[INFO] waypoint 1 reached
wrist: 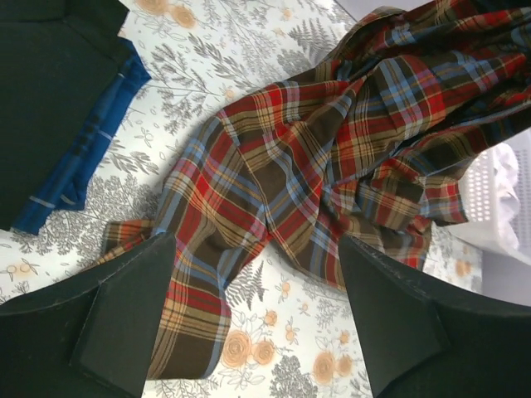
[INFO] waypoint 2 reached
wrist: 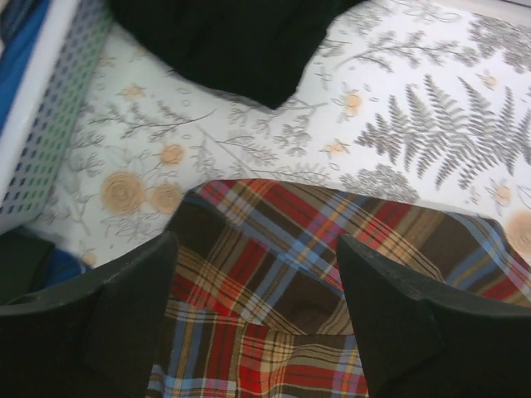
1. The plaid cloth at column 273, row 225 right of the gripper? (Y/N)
Y
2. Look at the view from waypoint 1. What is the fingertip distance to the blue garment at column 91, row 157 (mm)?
194 millimeters
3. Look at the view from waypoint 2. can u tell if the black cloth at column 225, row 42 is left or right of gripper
left
